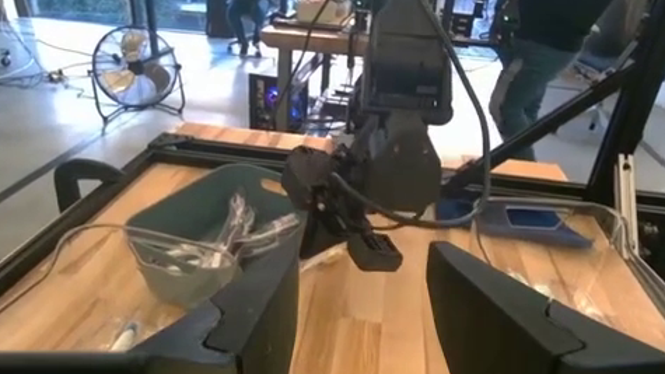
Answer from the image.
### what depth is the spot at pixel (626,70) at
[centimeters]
Around 61.8cm.

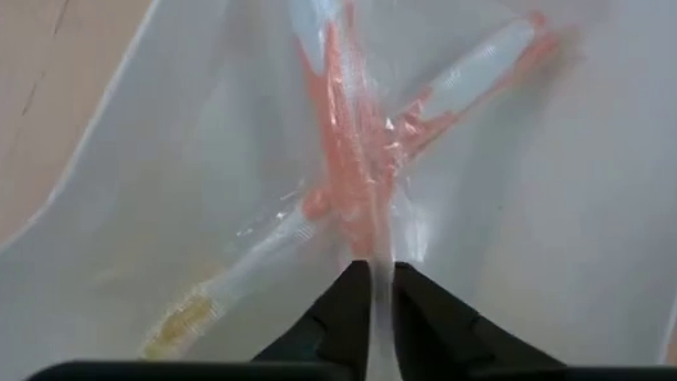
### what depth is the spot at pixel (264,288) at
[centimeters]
Around 15.1cm.

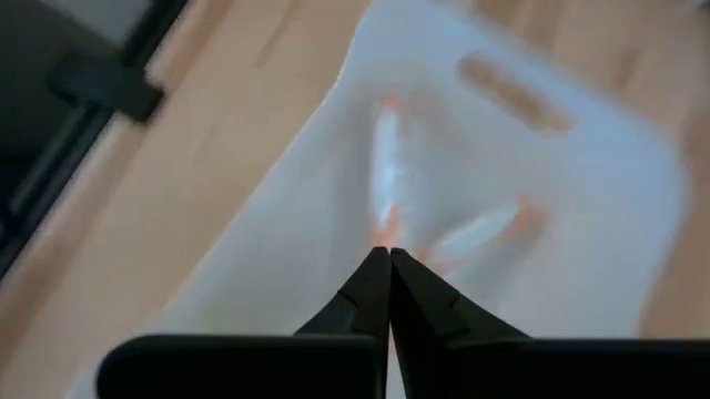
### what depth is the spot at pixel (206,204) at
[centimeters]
Around 19.6cm.

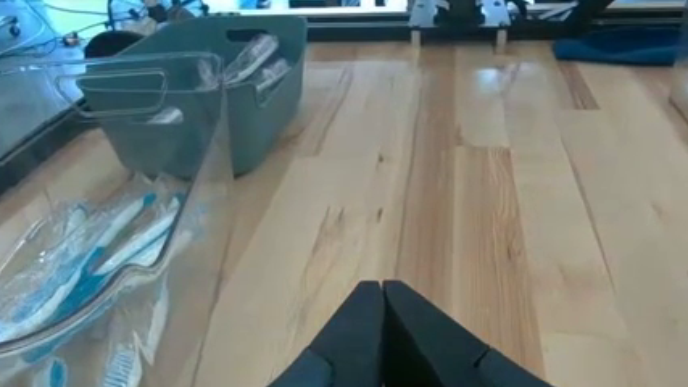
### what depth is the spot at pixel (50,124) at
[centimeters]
Around 49.2cm.

